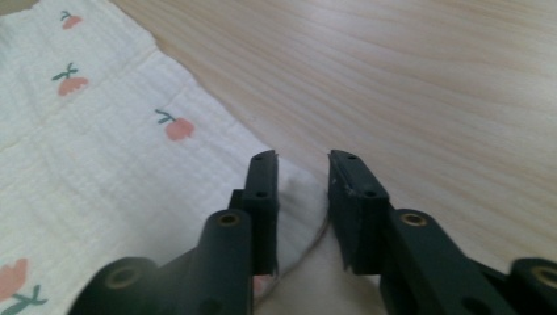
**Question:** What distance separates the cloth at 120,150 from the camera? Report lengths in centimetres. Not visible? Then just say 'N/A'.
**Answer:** Approx. 13.9 centimeters

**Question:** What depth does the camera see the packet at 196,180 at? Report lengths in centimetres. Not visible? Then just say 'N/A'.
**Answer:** N/A

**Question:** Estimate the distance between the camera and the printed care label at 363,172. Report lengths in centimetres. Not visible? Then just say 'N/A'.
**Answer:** N/A

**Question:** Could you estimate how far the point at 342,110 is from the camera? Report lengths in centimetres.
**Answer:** Approx. 13.1 centimeters

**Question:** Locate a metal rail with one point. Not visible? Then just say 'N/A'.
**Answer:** N/A

